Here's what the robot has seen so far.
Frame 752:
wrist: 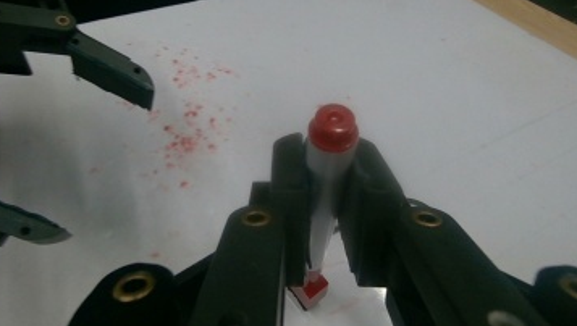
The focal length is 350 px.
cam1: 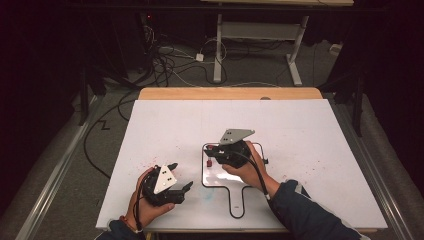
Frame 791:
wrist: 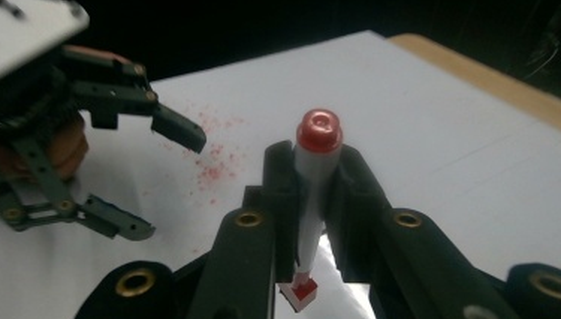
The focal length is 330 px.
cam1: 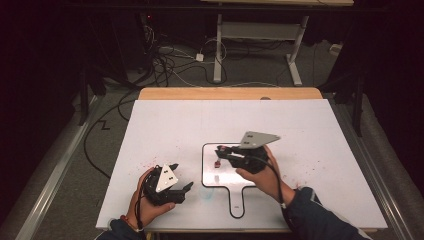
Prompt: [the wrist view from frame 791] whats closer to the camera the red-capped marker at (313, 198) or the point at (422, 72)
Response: The red-capped marker at (313, 198)

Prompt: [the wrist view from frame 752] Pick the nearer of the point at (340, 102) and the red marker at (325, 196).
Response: The red marker at (325, 196)

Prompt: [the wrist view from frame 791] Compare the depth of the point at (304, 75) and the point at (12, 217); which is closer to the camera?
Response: The point at (12, 217)

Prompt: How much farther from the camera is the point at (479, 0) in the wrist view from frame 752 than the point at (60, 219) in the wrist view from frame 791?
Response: 8 in

